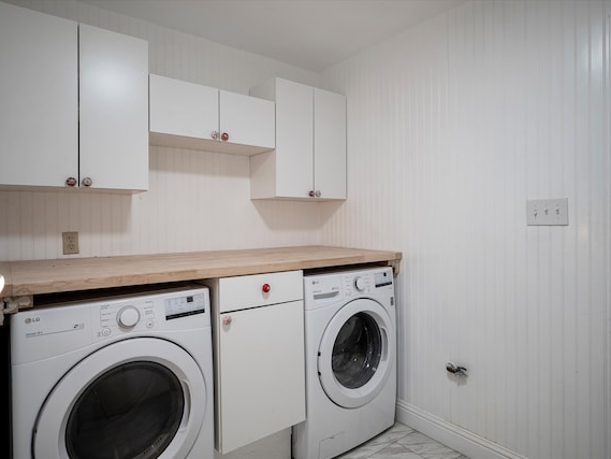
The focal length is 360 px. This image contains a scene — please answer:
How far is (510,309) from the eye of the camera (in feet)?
5.81

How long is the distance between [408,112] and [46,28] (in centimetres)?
188

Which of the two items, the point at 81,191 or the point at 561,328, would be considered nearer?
the point at 561,328

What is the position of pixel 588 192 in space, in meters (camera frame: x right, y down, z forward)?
(1.17, -0.15, 1.51)

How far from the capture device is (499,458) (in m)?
1.79

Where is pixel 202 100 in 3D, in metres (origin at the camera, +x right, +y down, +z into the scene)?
(-0.58, -0.73, 2.05)

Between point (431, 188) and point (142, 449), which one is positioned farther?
point (431, 188)

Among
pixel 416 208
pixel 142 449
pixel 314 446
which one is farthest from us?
pixel 416 208

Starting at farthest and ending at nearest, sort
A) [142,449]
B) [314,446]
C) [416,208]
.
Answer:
[416,208], [314,446], [142,449]

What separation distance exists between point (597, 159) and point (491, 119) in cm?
51

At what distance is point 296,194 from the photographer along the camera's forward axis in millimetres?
2428

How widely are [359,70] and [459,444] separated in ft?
7.88

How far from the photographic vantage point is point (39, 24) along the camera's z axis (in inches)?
62.3

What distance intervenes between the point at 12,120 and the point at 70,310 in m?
0.90

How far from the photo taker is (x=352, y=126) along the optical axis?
8.66 ft

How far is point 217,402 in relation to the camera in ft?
5.19

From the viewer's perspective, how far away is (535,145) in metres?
1.67

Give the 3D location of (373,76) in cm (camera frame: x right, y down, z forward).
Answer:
(46, -103, 247)

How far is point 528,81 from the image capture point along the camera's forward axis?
1.69 metres

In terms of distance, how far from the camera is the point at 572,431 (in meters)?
1.57

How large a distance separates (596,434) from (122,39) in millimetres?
2753

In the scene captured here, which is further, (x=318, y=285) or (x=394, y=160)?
(x=394, y=160)

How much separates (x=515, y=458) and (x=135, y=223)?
2.33 meters
